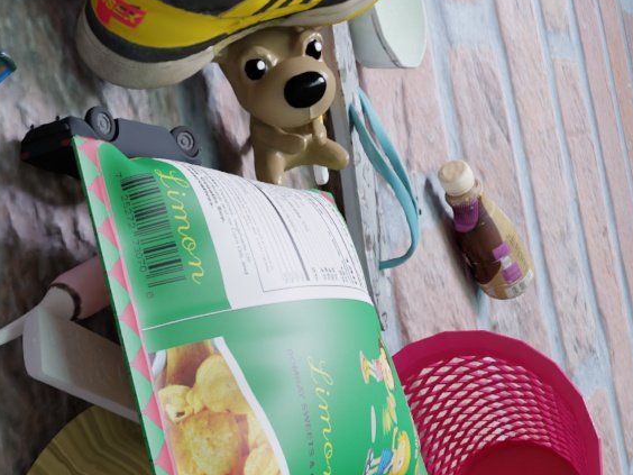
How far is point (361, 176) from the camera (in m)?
0.783
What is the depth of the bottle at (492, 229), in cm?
103.4
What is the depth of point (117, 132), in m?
0.526
